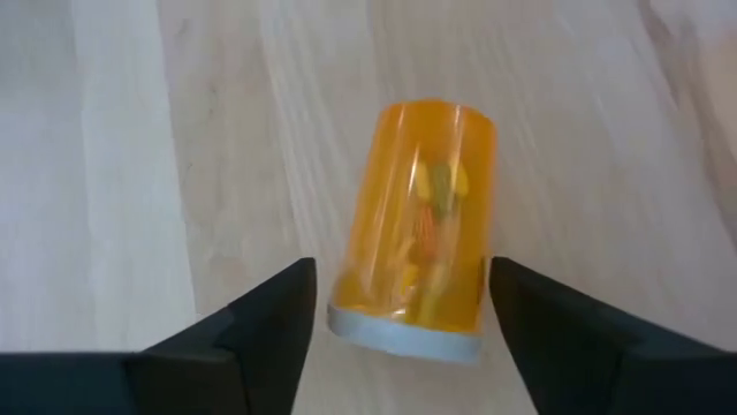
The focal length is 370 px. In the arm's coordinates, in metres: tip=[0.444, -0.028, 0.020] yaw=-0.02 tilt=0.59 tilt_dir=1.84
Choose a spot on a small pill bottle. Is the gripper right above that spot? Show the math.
Small pill bottle: pixel (408, 289)
Spot straight below the gripper: (406, 276)
Gap right in the picture ≈ 0.002 m
Gap up in the picture ≈ -0.004 m
Picture right, in the arm's axes = (cos(yaw), sin(yaw)) = (cos(-0.02), sin(-0.02)) = (1.000, -0.020)
Picture up, in the arm's axes = (-sin(yaw), cos(yaw)) = (0.020, 1.000)
Move = gap right × picture right + gap up × picture up = 0.002 × (1.000, -0.020) + (-0.004) × (0.020, 1.000) = (0.002, -0.004) m
Goal = tip + move = (0.444, -0.028) + (0.002, -0.004) = (0.446, -0.032) m
Length of the move = √(0.002² + (-0.004)²) = 0.004 m
Lined up (within 0.02 m)? 0.004 < 0.02, so yes
